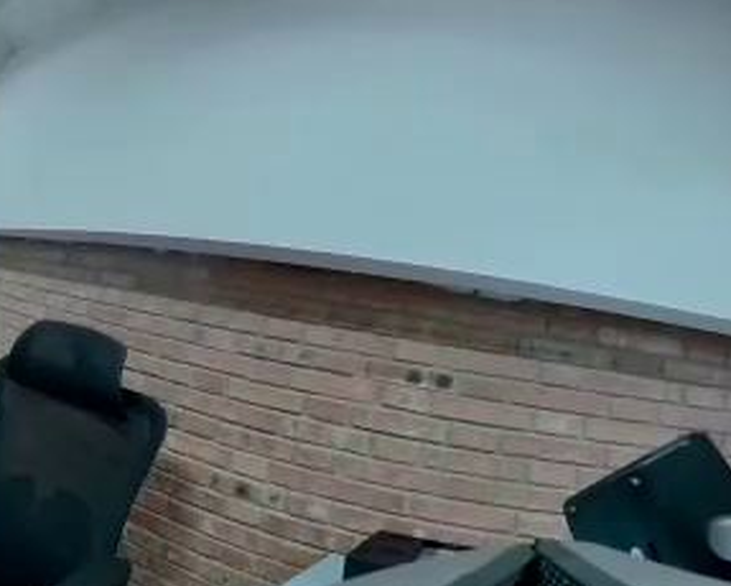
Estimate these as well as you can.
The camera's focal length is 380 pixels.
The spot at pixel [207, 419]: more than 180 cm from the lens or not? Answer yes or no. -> no
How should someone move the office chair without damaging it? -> Hold it by a sturdy part such as the backrest frame and roll or slide it slowly, keeping it clear of the wall.
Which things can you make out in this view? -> Office chair, brick wall, ceiling, dark flat panel, dark box-like object
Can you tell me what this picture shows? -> It is a tilted view of a room with a brick wall under a pale ceiling, a black office chair with a headrest on the left, and a dark flat panel at the lower right.
